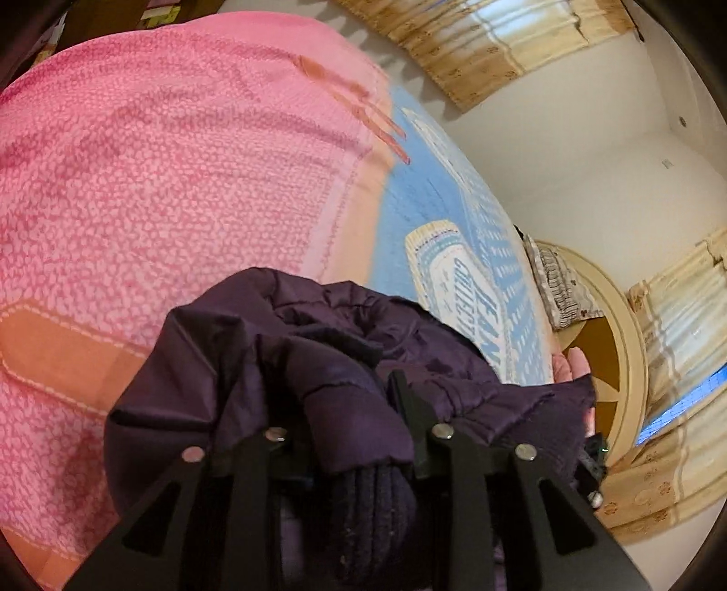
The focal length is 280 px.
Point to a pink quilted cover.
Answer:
(158, 182)

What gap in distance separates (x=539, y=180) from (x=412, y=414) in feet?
7.93

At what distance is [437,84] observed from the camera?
128.3 centimetres

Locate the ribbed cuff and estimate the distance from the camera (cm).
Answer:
[372, 509], 6.7 cm

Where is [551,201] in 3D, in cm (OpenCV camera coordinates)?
(149.6, -84.2, 162.8)

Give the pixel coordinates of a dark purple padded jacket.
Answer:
(281, 346)

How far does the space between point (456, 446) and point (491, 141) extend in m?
2.15

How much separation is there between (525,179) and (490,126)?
546 millimetres

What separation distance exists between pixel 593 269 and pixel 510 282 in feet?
4.14

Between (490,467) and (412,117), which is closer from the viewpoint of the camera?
(490,467)

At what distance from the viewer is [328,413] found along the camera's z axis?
8.6 cm

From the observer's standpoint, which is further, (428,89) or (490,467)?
(428,89)

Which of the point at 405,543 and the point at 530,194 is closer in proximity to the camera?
the point at 405,543

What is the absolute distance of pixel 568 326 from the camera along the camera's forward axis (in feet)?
3.76

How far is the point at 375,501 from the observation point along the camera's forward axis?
0.07m

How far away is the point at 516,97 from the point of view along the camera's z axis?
121.4 cm

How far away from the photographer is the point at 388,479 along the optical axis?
0.239ft

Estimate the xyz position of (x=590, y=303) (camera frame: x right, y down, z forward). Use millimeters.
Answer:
(1264, -47, 1115)

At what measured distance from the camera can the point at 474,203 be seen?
56.5cm

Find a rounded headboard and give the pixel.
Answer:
(622, 346)

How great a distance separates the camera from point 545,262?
1.30 metres
